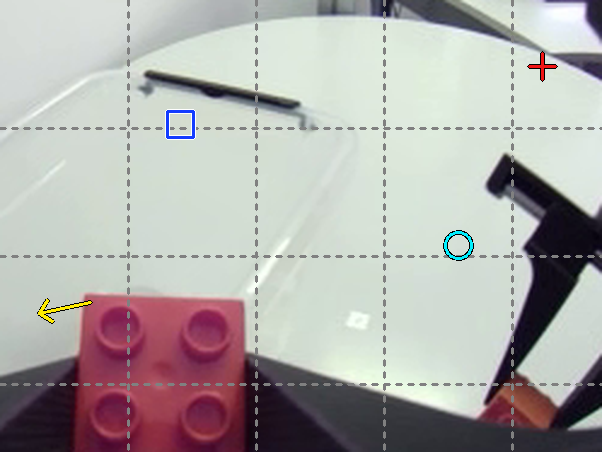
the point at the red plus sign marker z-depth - 87.4 cm
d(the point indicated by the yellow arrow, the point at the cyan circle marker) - 36.8 cm
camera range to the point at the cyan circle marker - 50.5 cm
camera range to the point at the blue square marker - 34.0 cm
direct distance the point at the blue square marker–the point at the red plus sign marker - 76.9 cm
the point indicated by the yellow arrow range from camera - 33.0 cm
